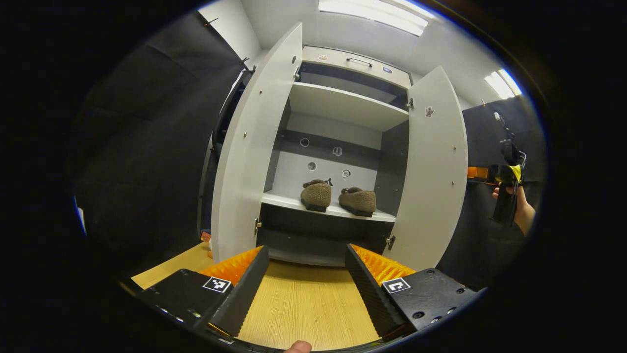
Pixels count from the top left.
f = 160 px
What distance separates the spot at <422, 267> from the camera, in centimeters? Roughly 27.0 cm.
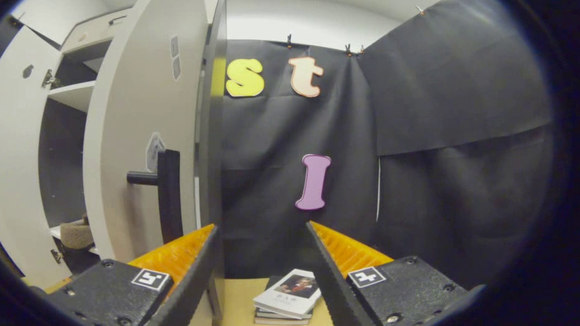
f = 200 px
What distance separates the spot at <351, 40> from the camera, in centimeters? Roughly 114.3 cm.
